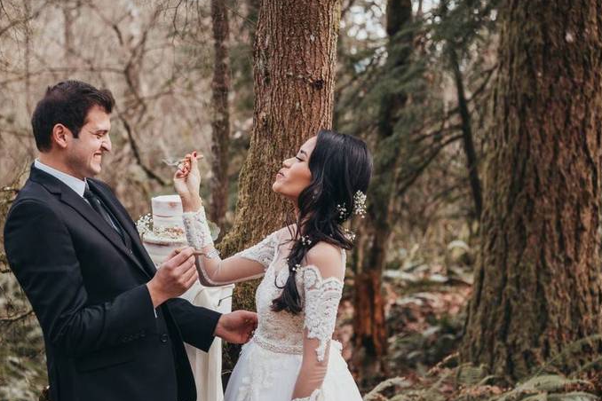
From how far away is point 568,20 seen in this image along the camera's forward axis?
6.20 meters

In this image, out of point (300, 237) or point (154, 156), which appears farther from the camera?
point (154, 156)

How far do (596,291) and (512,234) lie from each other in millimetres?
892

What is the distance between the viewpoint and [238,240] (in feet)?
13.3

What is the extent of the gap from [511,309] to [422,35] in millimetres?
3759

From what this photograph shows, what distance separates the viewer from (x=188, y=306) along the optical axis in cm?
337

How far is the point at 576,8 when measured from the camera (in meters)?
6.19

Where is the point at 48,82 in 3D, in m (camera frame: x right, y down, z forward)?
(-4.08, -1.92, 10.75)

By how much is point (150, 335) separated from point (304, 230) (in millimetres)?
821

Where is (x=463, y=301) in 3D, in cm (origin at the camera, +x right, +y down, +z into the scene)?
(277, 172, 1168)

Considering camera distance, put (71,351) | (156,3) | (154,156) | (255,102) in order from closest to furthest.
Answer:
(71,351) < (255,102) < (156,3) < (154,156)

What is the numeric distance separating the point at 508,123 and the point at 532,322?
186cm

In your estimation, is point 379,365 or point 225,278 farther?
point 379,365

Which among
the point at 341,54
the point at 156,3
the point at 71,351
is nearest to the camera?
the point at 71,351

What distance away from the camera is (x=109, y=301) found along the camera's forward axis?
2.85 metres

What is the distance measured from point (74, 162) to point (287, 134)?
1387 millimetres

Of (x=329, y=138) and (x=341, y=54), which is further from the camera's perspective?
(x=341, y=54)

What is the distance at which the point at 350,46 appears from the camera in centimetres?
1069

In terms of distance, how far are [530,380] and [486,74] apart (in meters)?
4.83

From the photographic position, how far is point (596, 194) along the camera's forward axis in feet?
20.7

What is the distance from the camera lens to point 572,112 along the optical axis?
6.22 metres

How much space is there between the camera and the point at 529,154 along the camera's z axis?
6316mm

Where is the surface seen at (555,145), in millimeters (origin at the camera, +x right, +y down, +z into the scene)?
(2293, -501, 6237)
